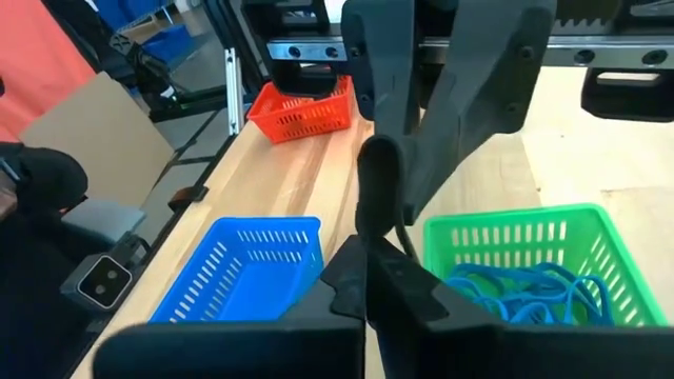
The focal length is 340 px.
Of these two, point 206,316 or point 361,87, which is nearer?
point 361,87

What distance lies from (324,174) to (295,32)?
0.270 metres

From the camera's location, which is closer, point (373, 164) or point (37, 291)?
point (373, 164)

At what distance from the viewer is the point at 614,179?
0.960 feet

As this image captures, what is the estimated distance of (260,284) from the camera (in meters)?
0.321

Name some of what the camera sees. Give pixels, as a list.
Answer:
- green mesh basket [548,247]

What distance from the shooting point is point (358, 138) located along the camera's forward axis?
1.515ft

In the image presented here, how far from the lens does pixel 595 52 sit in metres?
0.118

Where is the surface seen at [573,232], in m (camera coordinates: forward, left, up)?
(0.227, -0.159, -0.029)

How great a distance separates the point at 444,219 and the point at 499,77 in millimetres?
142

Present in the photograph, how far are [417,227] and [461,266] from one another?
0.222 ft

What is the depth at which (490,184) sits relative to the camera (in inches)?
13.06

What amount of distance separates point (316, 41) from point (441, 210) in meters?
0.222

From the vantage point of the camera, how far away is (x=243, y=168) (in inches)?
19.49

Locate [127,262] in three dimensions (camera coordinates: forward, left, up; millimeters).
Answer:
(381, 236, -83)

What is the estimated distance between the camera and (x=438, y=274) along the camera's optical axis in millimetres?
246

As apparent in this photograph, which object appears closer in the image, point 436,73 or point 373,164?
point 373,164

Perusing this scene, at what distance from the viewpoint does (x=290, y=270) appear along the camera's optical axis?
0.323m
